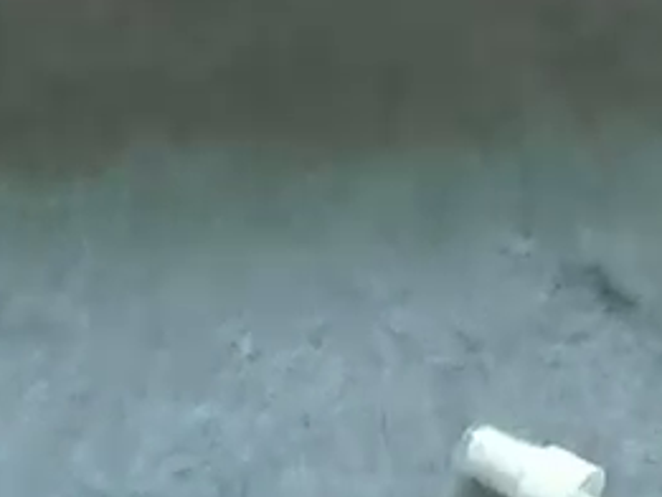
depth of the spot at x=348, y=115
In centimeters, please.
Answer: 46.3 centimeters
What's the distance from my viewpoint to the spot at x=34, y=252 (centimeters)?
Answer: 46.0 centimeters
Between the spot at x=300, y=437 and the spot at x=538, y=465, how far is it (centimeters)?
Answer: 8.7 centimeters
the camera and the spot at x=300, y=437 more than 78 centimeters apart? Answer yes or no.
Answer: no
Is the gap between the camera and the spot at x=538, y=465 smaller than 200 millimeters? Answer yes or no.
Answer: no
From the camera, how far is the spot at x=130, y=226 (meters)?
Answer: 0.454 meters
